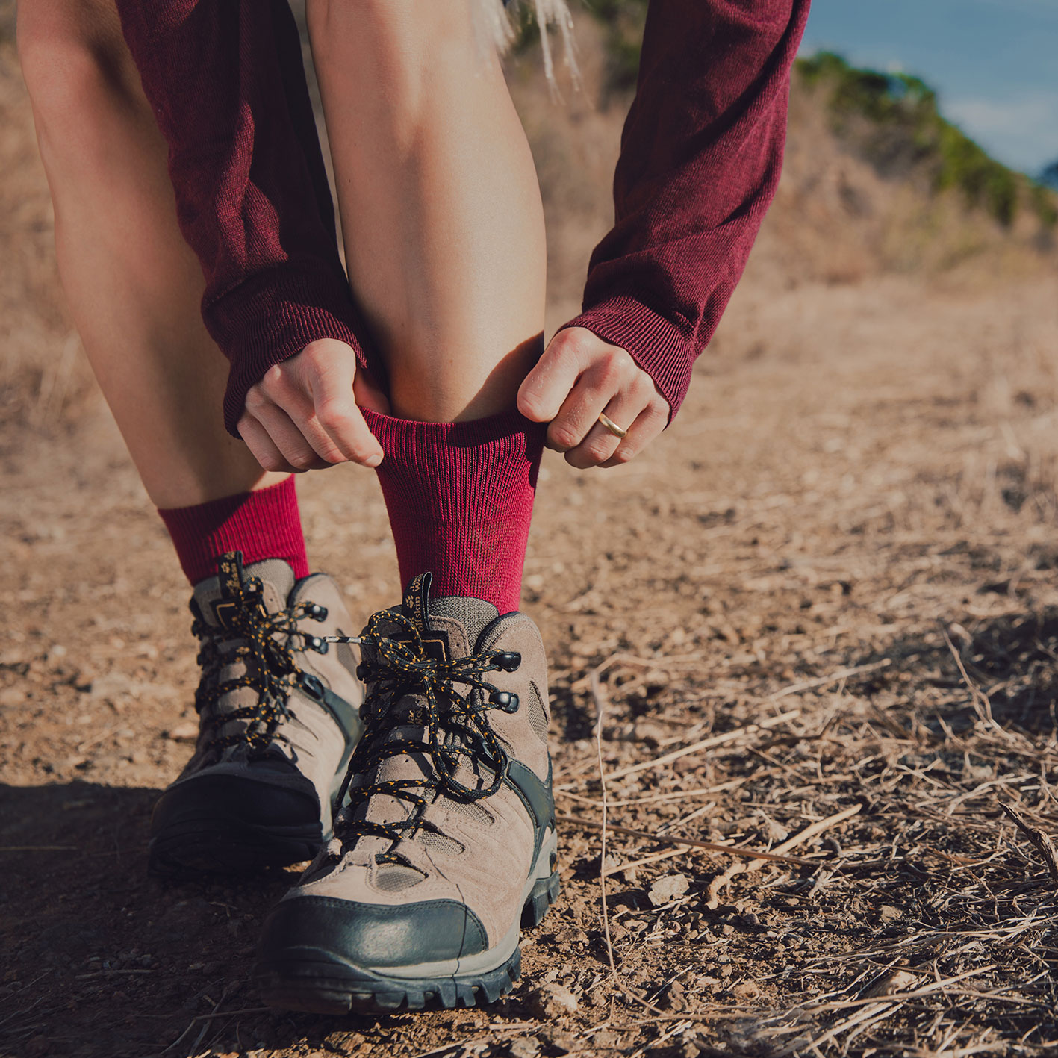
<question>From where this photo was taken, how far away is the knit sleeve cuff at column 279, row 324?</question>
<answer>~25 inches</answer>
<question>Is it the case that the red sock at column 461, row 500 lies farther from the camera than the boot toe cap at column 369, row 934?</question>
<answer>Yes</answer>
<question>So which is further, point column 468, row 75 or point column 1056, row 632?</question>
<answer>Point column 1056, row 632</answer>
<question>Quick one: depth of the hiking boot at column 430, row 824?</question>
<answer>~25 inches</answer>
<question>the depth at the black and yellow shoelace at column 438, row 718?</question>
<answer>~26 inches</answer>
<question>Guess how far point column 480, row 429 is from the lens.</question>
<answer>~26 inches</answer>
